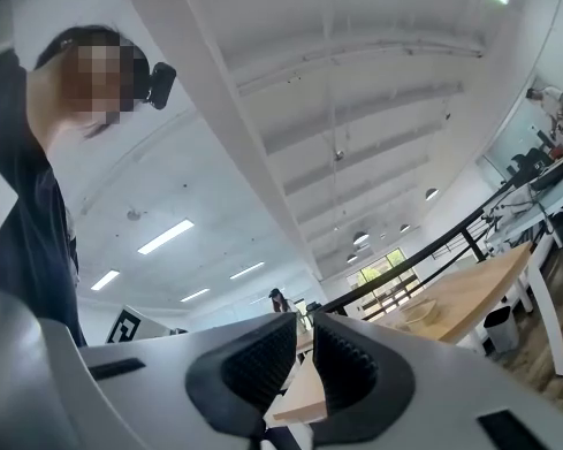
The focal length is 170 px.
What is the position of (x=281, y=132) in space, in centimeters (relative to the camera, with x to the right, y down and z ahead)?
(-2.6, -164.8, 291.6)

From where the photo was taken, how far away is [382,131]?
3.61 meters

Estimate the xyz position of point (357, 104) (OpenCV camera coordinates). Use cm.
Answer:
(140.5, -235.7, 276.3)

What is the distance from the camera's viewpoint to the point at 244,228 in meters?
4.89

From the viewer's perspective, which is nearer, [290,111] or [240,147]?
[240,147]

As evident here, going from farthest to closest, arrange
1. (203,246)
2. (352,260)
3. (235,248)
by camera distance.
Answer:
(352,260)
(235,248)
(203,246)

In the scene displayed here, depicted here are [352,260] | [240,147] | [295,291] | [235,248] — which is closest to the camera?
[240,147]

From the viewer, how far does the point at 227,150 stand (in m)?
1.20

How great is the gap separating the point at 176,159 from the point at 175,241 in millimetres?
2293

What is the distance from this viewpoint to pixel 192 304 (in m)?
6.19

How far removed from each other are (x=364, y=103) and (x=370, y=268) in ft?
20.56

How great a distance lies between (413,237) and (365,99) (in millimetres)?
6522

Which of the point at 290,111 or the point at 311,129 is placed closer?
the point at 290,111

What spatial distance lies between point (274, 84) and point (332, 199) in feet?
12.46

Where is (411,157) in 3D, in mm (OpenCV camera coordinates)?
(4310, -2336, 4678)

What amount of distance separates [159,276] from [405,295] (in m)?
6.21

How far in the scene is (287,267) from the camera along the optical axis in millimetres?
6537

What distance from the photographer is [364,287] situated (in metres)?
1.26

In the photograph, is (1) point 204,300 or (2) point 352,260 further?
(2) point 352,260

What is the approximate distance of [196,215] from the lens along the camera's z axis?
3771 mm

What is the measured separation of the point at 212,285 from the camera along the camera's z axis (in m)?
6.33

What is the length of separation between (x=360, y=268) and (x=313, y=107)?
6493mm

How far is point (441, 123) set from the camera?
146.11 inches
